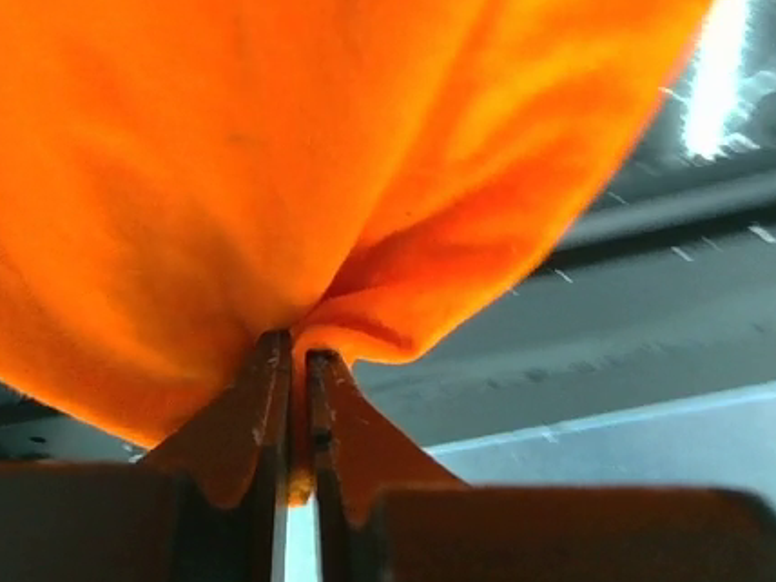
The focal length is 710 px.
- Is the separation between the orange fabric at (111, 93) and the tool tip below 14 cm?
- yep
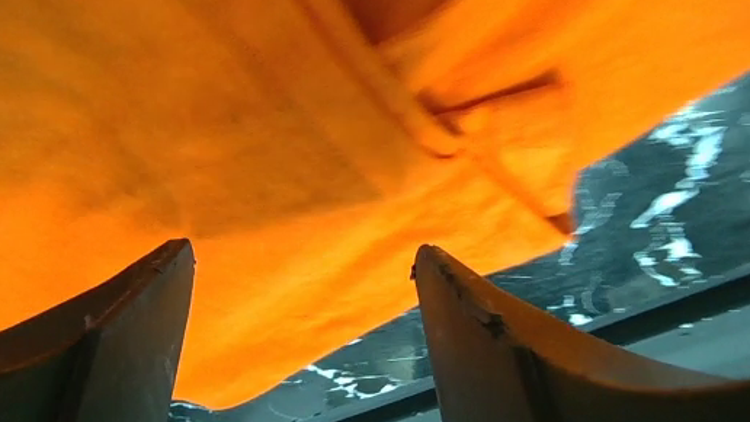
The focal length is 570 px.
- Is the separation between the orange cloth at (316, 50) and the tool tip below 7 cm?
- yep
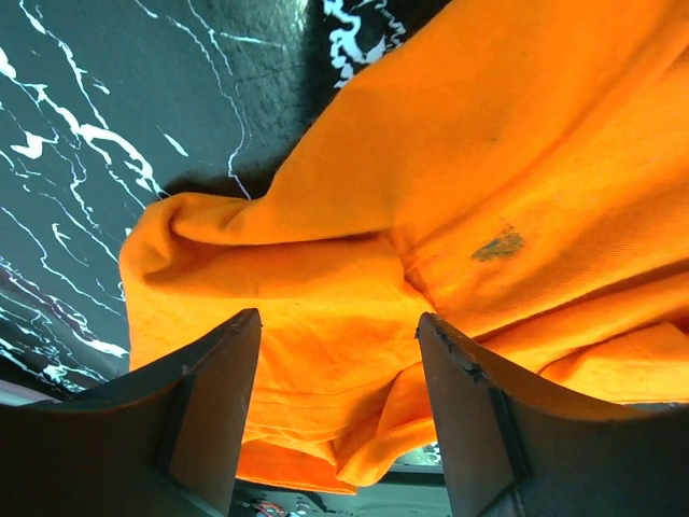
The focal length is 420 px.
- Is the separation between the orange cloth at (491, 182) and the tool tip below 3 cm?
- nope
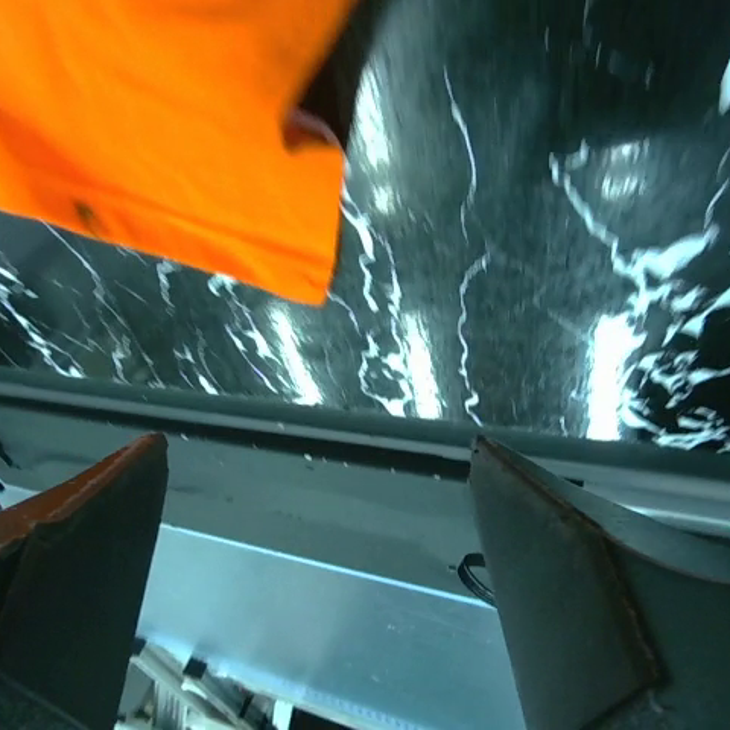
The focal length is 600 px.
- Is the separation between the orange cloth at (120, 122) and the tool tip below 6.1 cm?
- nope
